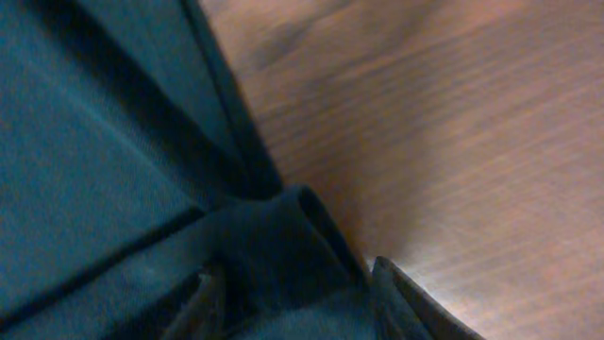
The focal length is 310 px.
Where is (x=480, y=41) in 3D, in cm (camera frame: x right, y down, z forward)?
(5.8, -4.1, 9.7)

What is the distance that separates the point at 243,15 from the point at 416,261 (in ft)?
0.339

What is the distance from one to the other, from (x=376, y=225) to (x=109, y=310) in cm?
10.4

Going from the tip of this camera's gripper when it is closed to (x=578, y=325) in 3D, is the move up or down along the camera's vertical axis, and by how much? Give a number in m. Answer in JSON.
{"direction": "down", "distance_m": 0.018}

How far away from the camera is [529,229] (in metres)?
0.101

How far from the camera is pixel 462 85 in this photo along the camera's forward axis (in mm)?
99

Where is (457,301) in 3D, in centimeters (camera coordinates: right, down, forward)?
(5.5, 4.6, 10.6)

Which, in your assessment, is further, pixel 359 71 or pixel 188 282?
pixel 359 71

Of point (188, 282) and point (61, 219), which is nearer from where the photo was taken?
point (188, 282)

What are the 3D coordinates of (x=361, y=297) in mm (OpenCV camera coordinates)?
(21, 43, 103)

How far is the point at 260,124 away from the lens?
0.350 feet

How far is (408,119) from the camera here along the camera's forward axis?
4.00 inches

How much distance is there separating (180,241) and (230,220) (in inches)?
0.82

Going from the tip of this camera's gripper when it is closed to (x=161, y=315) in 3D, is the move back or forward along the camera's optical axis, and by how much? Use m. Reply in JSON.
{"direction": "back", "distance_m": 0.032}

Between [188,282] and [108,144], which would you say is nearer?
[188,282]

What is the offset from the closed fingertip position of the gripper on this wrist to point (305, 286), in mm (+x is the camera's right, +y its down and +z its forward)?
(2, 5, 8)

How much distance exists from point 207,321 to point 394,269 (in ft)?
0.183

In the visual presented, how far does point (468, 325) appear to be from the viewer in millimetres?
107

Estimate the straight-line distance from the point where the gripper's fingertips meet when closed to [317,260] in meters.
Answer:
0.010

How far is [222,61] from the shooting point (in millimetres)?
106

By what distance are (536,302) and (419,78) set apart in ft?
0.282

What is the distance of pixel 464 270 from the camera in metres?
0.105

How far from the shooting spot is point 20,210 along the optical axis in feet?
0.385

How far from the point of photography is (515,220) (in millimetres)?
101

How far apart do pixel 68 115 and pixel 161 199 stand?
0.047 meters
